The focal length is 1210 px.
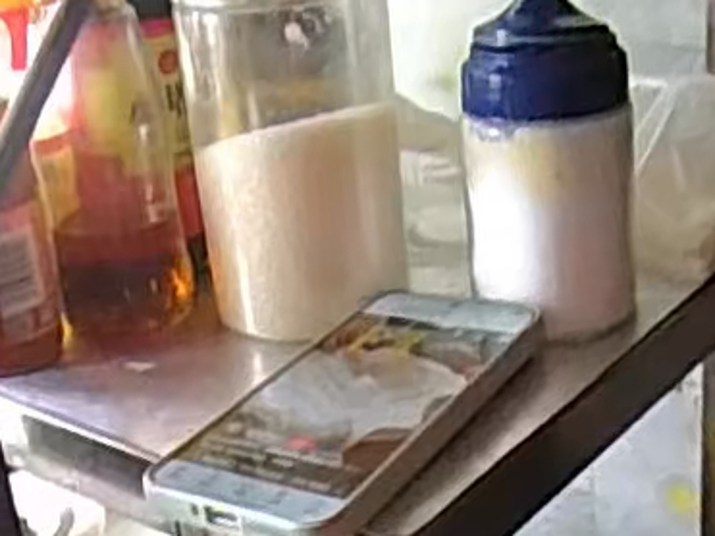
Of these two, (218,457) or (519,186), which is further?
(519,186)

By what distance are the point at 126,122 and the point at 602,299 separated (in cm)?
21.4

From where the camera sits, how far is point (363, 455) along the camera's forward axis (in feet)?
1.222

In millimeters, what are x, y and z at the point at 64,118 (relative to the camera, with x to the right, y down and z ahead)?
(-130, -66, 533)

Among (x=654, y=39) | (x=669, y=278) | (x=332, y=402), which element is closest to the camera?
(x=332, y=402)

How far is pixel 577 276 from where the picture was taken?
1.496 ft

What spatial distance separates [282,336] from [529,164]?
124mm

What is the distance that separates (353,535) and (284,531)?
0.021 metres

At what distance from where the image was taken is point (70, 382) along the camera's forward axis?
0.467 metres

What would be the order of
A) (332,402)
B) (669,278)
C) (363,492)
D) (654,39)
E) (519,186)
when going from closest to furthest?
(363,492) < (332,402) < (519,186) < (669,278) < (654,39)

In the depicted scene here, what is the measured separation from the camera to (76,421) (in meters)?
0.430

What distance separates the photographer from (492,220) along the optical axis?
18.27 inches

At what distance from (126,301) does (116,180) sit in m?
0.068

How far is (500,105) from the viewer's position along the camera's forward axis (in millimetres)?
448

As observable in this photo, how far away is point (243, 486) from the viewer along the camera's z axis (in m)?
0.365

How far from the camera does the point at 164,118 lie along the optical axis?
50.7cm

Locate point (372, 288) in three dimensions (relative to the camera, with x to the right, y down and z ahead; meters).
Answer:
(0.006, 0.008, 0.488)

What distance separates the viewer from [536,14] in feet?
1.470

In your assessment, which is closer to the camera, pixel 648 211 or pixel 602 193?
pixel 602 193

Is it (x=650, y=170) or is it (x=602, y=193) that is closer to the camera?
(x=602, y=193)

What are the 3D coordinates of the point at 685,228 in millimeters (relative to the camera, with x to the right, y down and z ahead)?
(136, -16, 508)

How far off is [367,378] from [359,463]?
0.056 meters

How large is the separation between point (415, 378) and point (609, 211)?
10.7 cm
